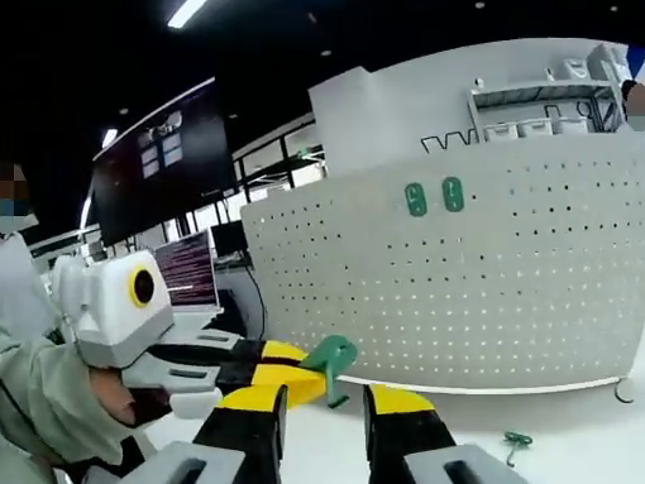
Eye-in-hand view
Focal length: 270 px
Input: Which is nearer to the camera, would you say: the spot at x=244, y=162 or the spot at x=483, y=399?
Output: spot at x=483, y=399
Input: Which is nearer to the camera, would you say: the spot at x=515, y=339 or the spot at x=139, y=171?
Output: spot at x=515, y=339
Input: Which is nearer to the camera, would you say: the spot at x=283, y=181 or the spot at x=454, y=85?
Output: spot at x=454, y=85
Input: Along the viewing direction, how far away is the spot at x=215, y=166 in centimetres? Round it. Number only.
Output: 63
